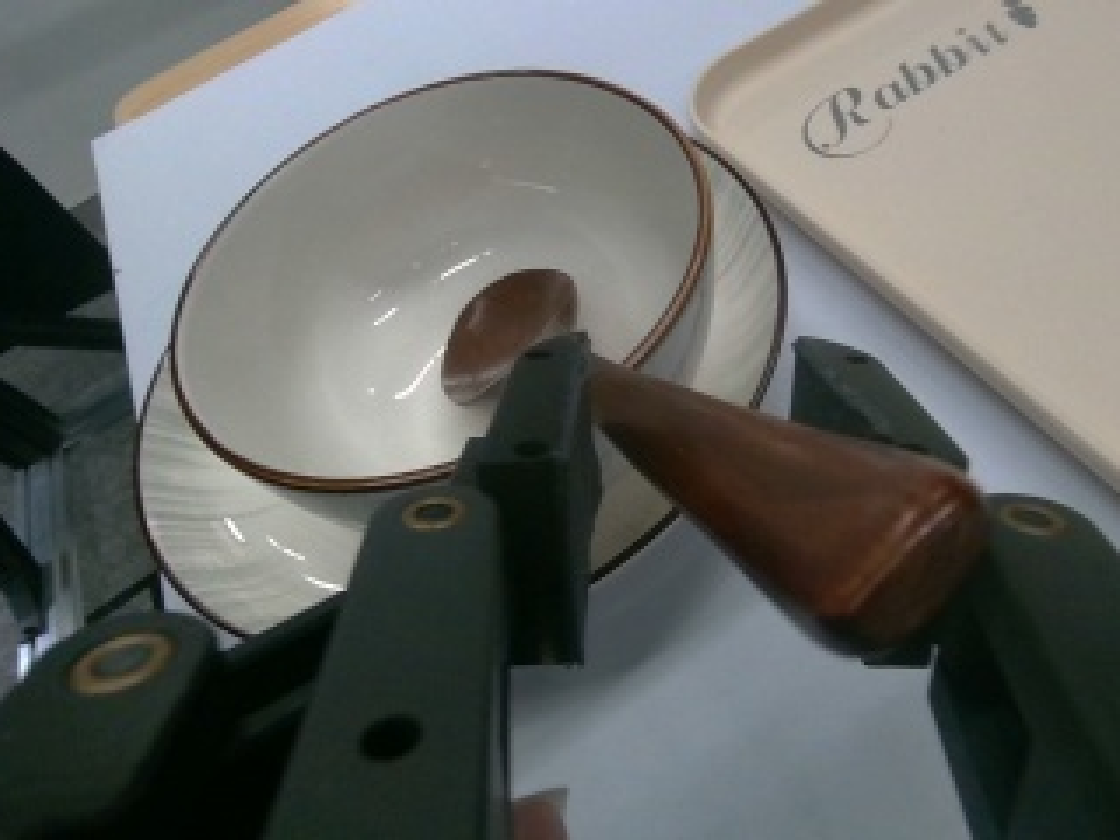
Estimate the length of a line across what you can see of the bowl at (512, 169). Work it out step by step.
Real span ~ 11.5 cm
Edges: (177, 386), (704, 168)
Apparent span = sqrt((704 - 177)**2 + (386 - 168)**2) = 570 px
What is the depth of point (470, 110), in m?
0.189
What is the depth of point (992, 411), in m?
0.189
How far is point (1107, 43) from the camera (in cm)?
25.0
